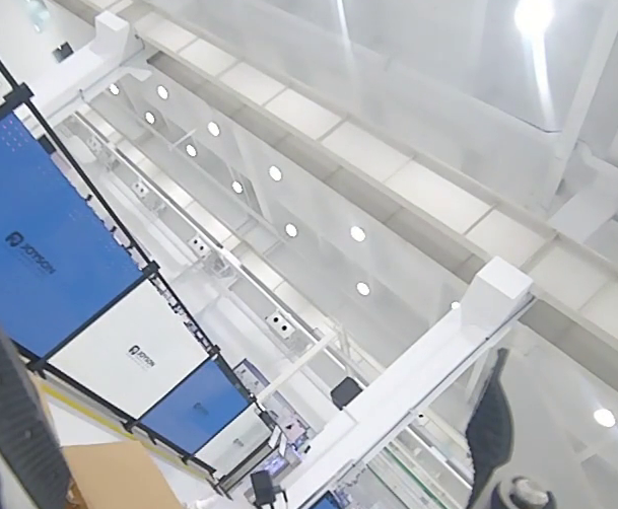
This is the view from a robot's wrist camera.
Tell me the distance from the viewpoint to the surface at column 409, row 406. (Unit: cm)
About 744.4 cm

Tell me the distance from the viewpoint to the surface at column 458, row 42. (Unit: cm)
About 657.3 cm

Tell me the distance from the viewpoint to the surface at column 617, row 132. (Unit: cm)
About 596.5 cm

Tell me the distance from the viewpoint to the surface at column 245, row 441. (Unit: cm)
About 636.9 cm

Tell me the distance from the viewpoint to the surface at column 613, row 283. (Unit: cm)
About 679.4 cm

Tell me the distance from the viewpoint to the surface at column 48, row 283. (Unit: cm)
About 289.5 cm

